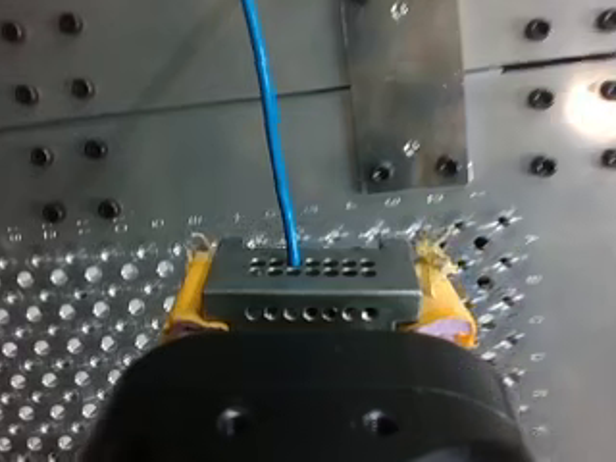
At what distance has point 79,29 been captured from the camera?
288 mm

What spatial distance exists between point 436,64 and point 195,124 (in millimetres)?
121

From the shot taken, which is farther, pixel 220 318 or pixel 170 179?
pixel 170 179

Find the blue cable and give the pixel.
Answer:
(274, 124)

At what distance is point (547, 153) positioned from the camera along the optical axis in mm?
282

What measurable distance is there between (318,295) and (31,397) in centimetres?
28.9

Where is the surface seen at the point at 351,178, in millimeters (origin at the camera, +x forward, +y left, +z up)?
(296, -22, 27)

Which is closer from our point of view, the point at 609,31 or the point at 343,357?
the point at 343,357

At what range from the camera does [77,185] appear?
0.999 feet

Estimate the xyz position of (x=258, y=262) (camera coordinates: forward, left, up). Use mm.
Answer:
(118, 10, -6)

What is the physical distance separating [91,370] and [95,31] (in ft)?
0.59

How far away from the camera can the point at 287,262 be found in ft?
0.38

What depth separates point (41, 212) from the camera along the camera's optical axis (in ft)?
1.01

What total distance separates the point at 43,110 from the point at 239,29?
11.0cm

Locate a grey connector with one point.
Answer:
(307, 282)

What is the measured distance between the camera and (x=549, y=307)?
298 mm

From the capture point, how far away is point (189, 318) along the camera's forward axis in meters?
0.11

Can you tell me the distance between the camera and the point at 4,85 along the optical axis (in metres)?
0.30

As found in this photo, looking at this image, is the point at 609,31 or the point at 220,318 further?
the point at 609,31
